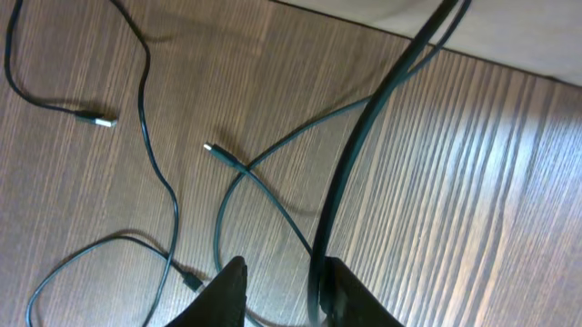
- Work out how far the surface at (x=430, y=267) is from the camera's viewpoint. Answer in a sentence.
- The surface at (x=430, y=267) is at a depth of 27.4 cm.
- Give the depth of the surface at (x=547, y=75) relative to the camera. Answer in a sentence.
- The distance from the camera to the surface at (x=547, y=75) comes out to 26.0 cm.
- Measure the straight-line distance from the surface at (x=549, y=257) to the surface at (x=101, y=221). Answer in a sentence.
- The vector from the surface at (x=549, y=257) to the surface at (x=101, y=221) has a length of 41.7 cm.
- Which of these two is further from the camera: the surface at (x=101, y=221), the surface at (x=346, y=295)? Answer in a sentence.
- Between the surface at (x=101, y=221) and the surface at (x=346, y=295), the one lying at greater depth is the surface at (x=101, y=221).
- How much distance separates the camera from the surface at (x=549, y=257)? Answer in a sentence.
- The photo places the surface at (x=549, y=257) at a depth of 27.6 cm.
